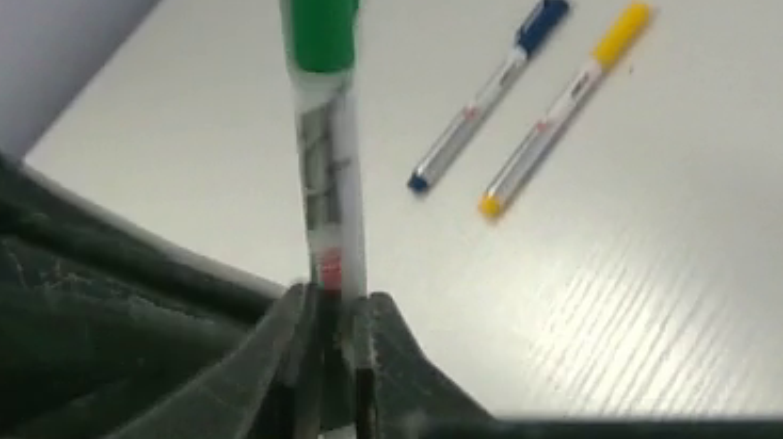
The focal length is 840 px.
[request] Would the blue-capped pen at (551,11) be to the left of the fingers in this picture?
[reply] No.
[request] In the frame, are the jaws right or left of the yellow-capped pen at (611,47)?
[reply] Left.
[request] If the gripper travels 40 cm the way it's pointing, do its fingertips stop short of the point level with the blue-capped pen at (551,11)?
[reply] No.
